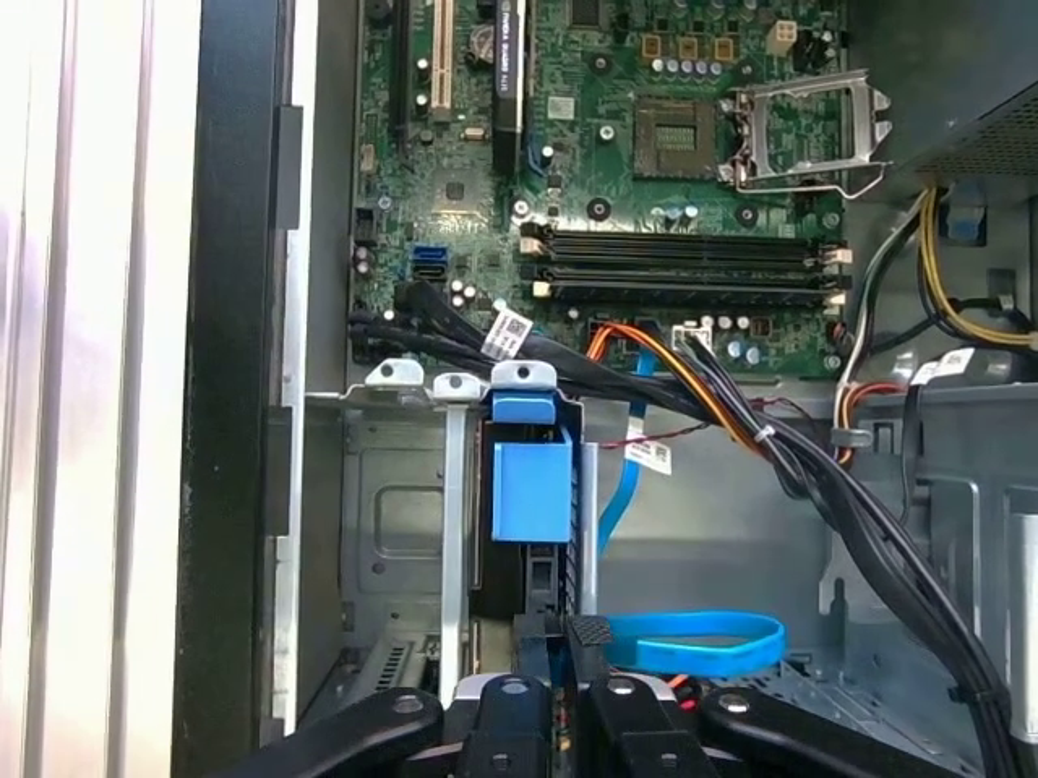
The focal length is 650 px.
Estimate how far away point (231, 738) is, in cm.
14.9
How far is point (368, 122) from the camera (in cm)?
31.4
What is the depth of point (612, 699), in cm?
11.3
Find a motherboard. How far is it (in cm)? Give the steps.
Pixel: (549, 141)
Edge pixels: (357, 189), (824, 189)
Size in pixels = 824 - 357 = 467 px
Real size ≈ 22.7 cm
Depth = focal length × real size / size in pixels = 650 × 22.7 / 467 = 31.6 cm
